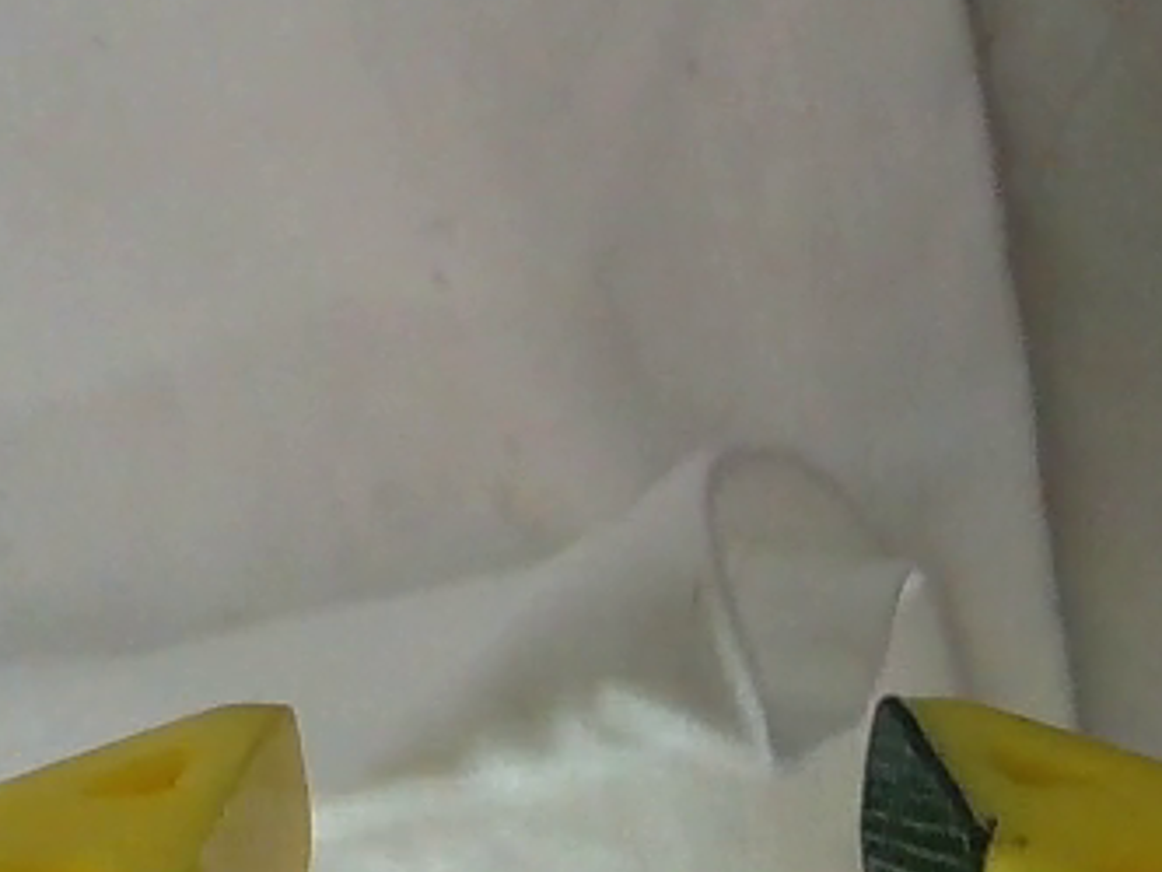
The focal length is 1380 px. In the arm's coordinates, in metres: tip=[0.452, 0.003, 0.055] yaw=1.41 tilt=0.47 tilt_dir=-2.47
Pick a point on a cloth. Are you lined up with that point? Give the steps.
Cloth: pixel (218, 43)
Where the gripper would land: (734, 566)
Error right in the picture ≈ -0.056 m
Error up in the picture ≈ 0.050 m
Picture right, in the arm's axes = (cos(yaw), sin(yaw)) = (cos(1.41), sin(1.41)) = (0.160, 0.987)
Picture up, in the arm's axes = (-sin(yaw), cos(yaw)) = (-0.987, 0.160)
Move = error right × picture right + error up × picture up = -0.056 × (0.160, 0.987) + 0.050 × (-0.987, 0.160) = (-0.058, -0.047) m
Target = tip + move = (0.452, 0.003) + (-0.058, -0.047) = (0.394, -0.044) m
Length of the move = √((-0.058)² + (-0.047)²) = 0.075 m
Lined up (within 0.02 m)? 0.075 ≥ 0.02, so no
